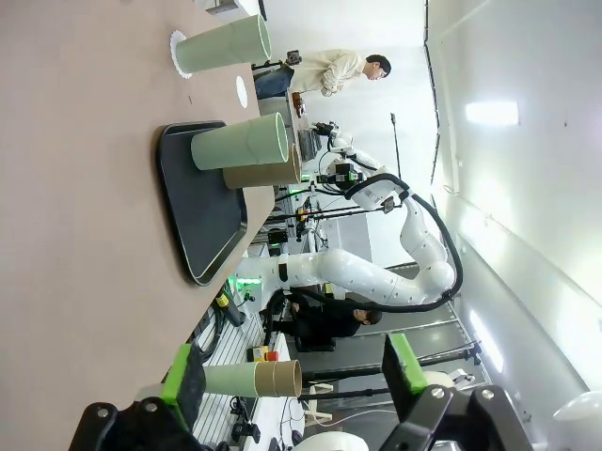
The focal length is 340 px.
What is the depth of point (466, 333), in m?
3.626
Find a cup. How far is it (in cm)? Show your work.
Pixel: (256, 141)
Edge pixels: (234, 124), (244, 166)
Size in the image = √((244 - 234)² + (166 - 124)²) = 43 px
Real size ≈ 7.2 cm
Distance = focal length · real size / size in the image = 340 · 7.2 / 43 = 56.9 cm
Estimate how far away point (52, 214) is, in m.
0.254
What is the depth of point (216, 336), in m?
0.888
